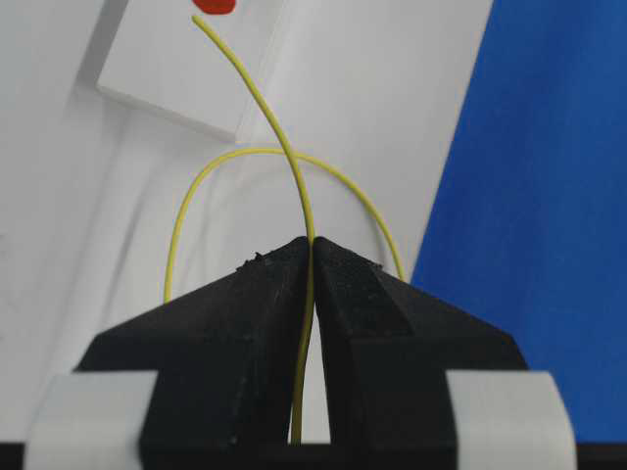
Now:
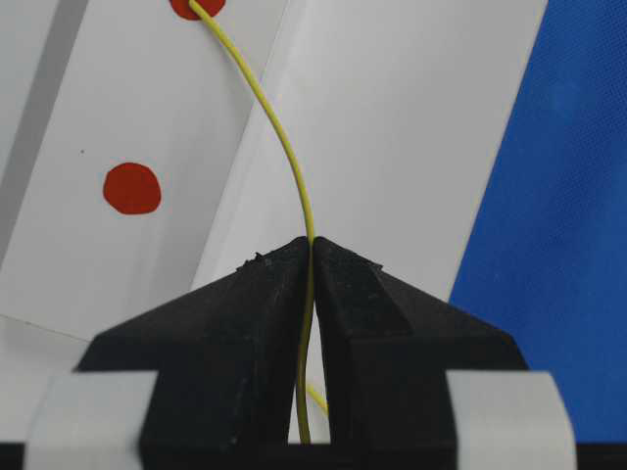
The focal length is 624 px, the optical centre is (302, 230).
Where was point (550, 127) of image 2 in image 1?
out of view
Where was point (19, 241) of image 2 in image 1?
[125, 31]
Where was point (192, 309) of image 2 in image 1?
on the gripper
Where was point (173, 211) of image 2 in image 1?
[245, 15]
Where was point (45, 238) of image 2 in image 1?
[145, 30]
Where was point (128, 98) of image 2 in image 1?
out of view
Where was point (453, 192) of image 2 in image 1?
[456, 36]
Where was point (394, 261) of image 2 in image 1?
[412, 88]
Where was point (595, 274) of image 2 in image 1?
[573, 113]
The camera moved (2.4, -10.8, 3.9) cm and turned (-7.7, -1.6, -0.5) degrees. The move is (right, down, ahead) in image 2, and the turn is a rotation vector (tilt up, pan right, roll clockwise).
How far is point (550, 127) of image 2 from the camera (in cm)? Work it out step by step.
Same point in image 1: out of view, so can't triangulate
Depth by eye ≈ 22.7 cm
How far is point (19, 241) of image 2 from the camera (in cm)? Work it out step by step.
Same point in image 1: (125, 31)
Lens distortion: small
Corrected for the turn = (125, 31) rotated by (7.7, 1.6, 0.5) degrees = (137, -66)
Shift in y = -66 − 241 = -307 px
Pixels from centre = -66 − 230 = -296 px
Depth = (focal length × move down − pixels from centre × move ahead) / shift = (624 × (-10.8) − (-296) × 3.9) / (-307) = (-6739.2 − (-1154.4)) / (-307) = -5584.8 / (-307) = 18.2 cm
